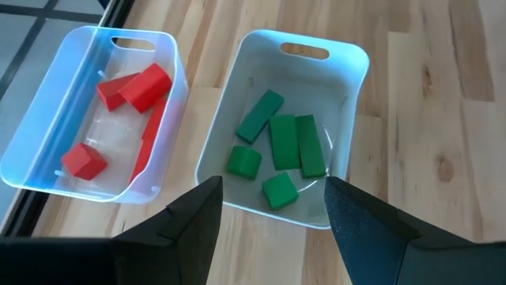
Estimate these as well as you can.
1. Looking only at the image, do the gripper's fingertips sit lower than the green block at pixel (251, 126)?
yes
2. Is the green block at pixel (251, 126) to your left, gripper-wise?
yes
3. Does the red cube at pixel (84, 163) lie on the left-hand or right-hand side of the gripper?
left
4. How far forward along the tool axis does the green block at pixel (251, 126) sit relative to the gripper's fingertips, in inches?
8 inches
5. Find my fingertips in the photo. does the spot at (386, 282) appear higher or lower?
lower
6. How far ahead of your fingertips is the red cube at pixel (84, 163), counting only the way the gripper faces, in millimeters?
171 millimeters
